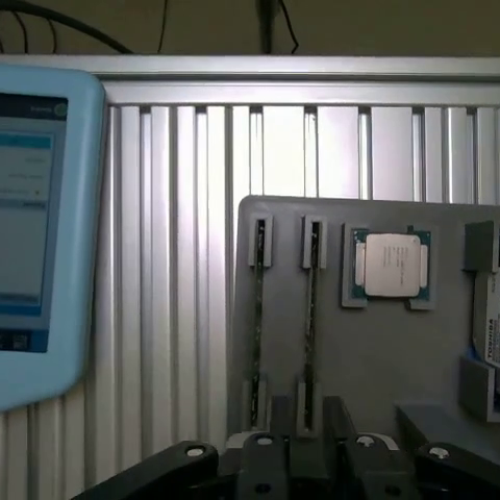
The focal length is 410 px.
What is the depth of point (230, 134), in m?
0.30
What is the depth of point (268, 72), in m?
0.30
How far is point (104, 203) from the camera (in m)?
0.29
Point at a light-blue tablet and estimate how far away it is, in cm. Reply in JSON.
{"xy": [21, 125], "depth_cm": 26.3}
